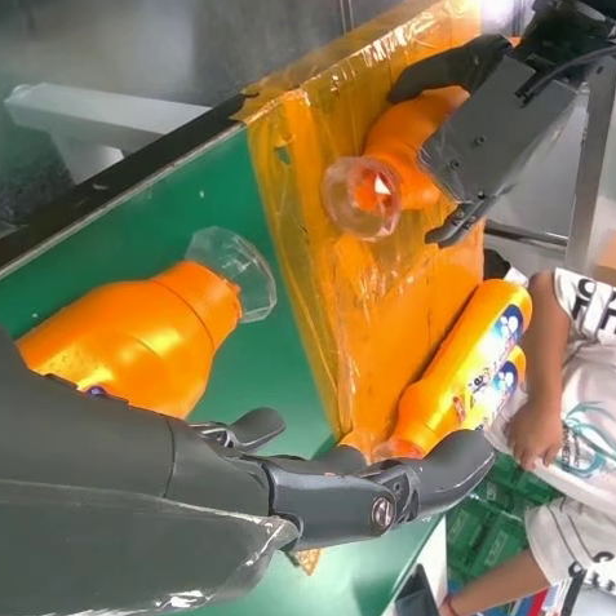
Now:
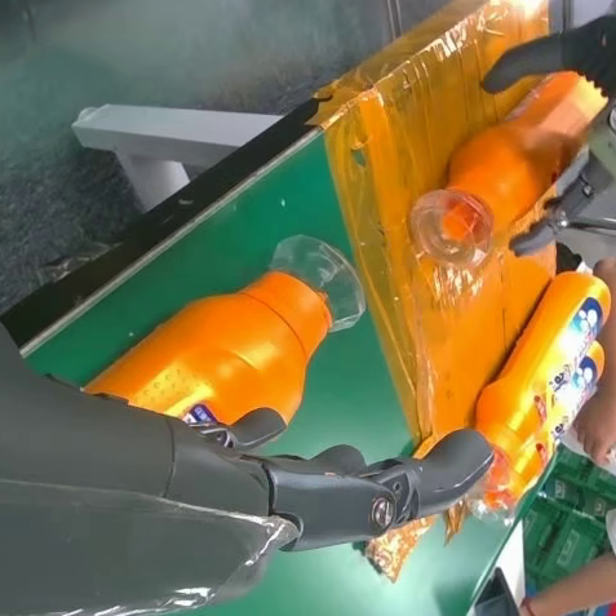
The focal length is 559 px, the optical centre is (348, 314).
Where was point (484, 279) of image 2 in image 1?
[410, 281]
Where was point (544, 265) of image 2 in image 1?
[471, 271]
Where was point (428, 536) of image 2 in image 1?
hidden
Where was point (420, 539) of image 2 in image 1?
hidden
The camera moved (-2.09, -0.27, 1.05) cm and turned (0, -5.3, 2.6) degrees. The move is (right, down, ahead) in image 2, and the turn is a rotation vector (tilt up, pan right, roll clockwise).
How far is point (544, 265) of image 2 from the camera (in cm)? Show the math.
In image 1: (471, 271)
Lens distortion: small
Without the rotation = (471, 271) rotated by (0, 5.3, -2.6) degrees = (524, 263)
Parallax in x = 524 - 544 = -20 px
Pixels from centre = 524 - 348 = 176 px
Depth = (focal length · move right - pixels from centre · move ahead) / parallax = (559 · (-2.09) - 176 · 1.05) / (-20) = (-1168.31 - 184.8) / (-20) = -1353.11 / (-20) = 67.7 cm
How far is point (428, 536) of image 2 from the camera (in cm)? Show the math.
In image 1: hidden, so can't triangulate
Depth by eye ≈ 63.1 cm
